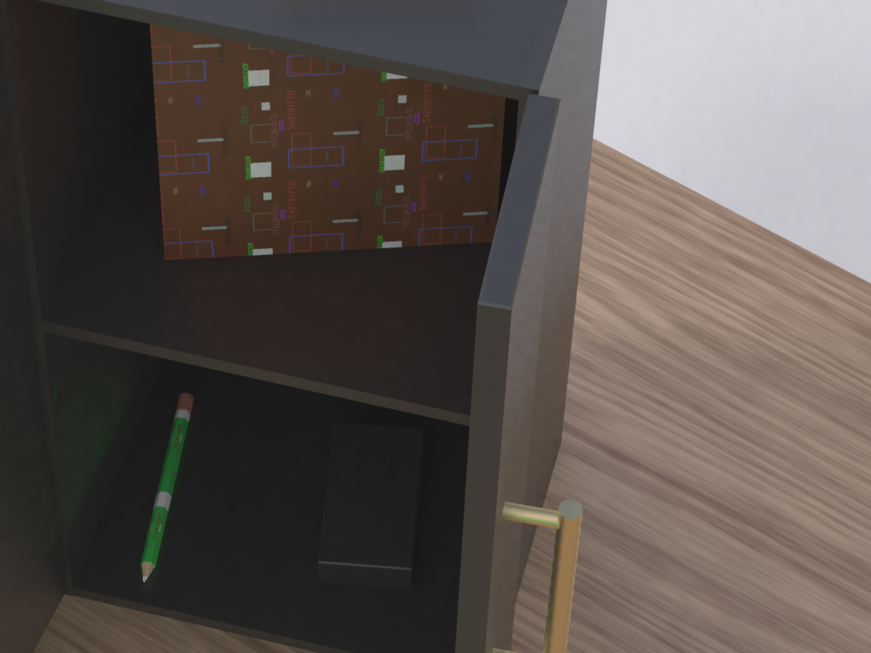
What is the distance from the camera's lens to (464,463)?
176.1cm

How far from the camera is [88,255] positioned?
5.057 ft

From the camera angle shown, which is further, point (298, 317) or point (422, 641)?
point (422, 641)

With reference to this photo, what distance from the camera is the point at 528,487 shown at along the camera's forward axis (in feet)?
5.385

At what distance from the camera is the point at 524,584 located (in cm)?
172.1

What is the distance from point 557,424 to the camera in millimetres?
1729

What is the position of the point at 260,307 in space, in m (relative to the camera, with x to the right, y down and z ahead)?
(-0.087, -0.009, 1.524)

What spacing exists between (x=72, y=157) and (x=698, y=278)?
0.497 metres

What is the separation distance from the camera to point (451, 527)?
5.686ft

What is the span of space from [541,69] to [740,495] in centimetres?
52.1

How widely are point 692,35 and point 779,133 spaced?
146 millimetres

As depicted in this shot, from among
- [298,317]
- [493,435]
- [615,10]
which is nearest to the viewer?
[493,435]

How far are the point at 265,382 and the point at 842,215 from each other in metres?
1.132

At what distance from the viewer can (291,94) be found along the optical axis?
1.453 meters

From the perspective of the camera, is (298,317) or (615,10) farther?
(615,10)

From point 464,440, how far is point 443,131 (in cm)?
32.9

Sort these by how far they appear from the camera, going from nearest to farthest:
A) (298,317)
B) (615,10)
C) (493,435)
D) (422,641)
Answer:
(493,435)
(298,317)
(422,641)
(615,10)

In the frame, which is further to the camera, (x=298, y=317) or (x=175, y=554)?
(x=175, y=554)

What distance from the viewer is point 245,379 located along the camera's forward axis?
1.795 metres

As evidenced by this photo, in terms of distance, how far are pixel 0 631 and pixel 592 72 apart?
43.4 centimetres

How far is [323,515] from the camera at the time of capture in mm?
1712

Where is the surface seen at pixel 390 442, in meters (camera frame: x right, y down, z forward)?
(-0.026, 0.066, 1.744)

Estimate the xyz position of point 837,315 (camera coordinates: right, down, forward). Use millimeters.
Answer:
(243, -7, 1849)
